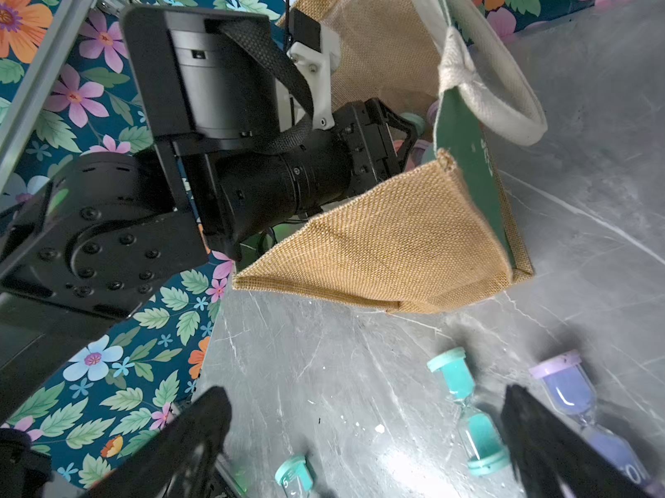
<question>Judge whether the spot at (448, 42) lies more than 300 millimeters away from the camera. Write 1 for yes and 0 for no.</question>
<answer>0</answer>
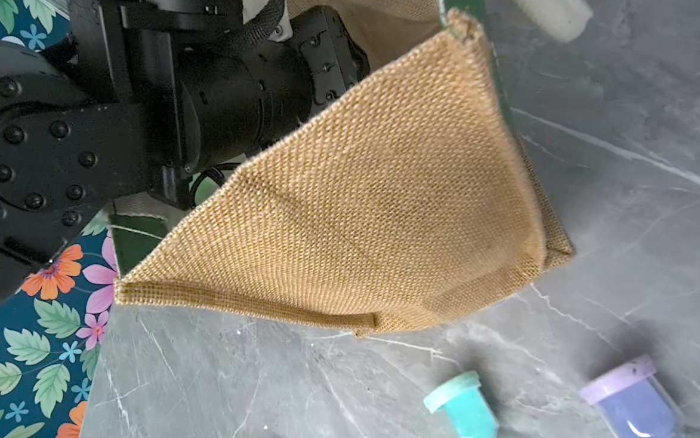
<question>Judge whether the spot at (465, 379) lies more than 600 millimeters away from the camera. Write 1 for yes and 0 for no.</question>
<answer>0</answer>
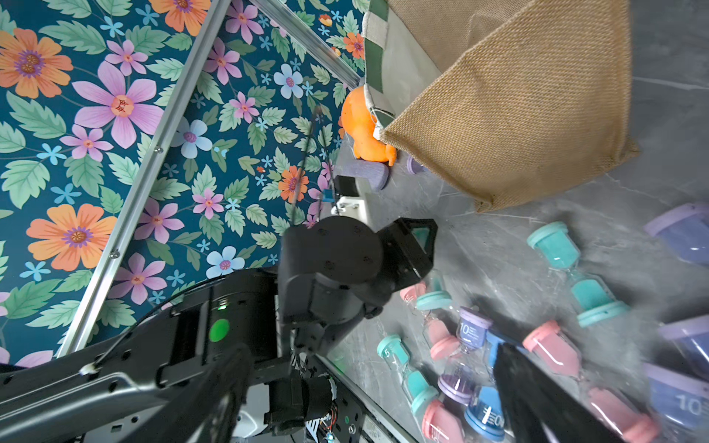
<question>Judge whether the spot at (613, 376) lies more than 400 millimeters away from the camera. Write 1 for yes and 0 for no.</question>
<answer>0</answer>
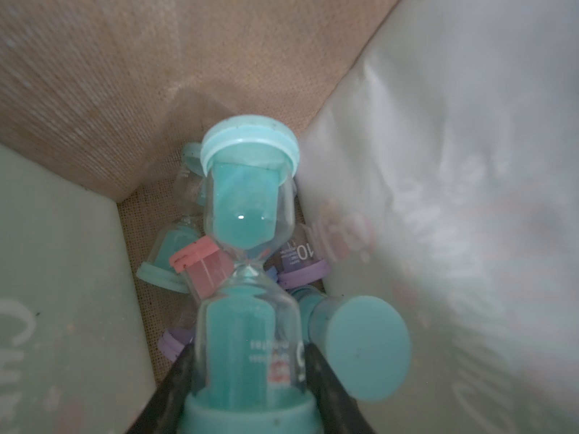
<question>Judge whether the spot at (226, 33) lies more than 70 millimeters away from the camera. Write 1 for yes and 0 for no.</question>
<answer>1</answer>
